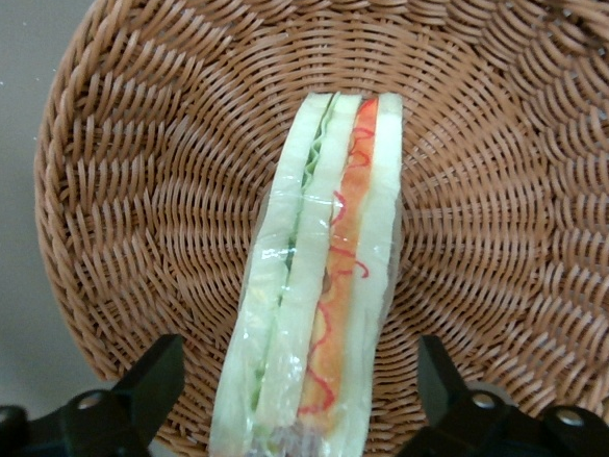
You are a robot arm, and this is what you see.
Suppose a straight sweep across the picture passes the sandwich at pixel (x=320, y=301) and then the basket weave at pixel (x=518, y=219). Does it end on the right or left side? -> right
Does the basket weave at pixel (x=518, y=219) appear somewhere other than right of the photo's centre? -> no
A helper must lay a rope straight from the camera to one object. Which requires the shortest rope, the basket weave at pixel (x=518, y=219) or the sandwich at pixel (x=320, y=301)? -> the sandwich
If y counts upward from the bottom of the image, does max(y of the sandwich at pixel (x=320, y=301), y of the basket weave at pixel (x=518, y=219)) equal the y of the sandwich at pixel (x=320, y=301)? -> no
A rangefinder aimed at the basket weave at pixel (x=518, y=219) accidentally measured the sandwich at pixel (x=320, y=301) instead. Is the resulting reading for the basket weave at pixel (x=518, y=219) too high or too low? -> too low
